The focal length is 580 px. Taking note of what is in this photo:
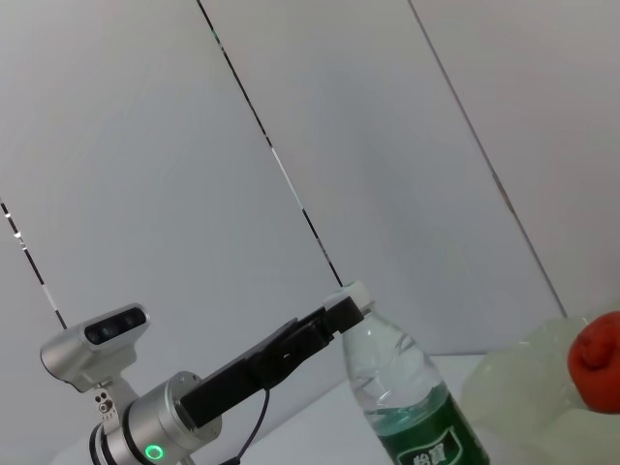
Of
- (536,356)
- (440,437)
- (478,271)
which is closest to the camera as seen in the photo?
(440,437)

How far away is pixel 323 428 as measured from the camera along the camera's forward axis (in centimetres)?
79.4

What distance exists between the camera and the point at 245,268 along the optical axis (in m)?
0.942

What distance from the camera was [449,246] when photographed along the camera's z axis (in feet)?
2.437

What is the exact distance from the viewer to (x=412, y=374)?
1.281 ft

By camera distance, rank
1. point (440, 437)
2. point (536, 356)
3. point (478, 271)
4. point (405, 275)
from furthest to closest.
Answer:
point (405, 275) → point (478, 271) → point (536, 356) → point (440, 437)

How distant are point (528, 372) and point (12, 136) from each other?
2.451 ft

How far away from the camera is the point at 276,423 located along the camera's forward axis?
90.8 cm

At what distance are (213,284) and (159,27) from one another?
16.76 inches

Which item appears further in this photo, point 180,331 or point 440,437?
point 180,331

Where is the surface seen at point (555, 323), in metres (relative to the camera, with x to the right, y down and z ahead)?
(0.227, 0.085, 0.562)

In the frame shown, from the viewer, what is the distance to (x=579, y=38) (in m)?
0.513

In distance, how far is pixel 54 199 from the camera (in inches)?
33.63

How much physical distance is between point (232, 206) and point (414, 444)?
2.083 feet

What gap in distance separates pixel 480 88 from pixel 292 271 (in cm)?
46.2

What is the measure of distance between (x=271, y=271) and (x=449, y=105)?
42.3 centimetres

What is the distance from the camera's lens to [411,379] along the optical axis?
38.9 centimetres

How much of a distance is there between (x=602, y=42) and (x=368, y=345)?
32.8 centimetres

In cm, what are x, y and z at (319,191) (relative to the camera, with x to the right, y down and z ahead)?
(0.4, -6.9, 94.1)

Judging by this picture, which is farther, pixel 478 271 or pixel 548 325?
pixel 478 271

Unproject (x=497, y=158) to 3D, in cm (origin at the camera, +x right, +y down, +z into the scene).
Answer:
(19.4, -8.1, 63.2)

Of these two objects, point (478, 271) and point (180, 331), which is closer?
point (478, 271)

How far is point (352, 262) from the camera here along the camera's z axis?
0.940 meters
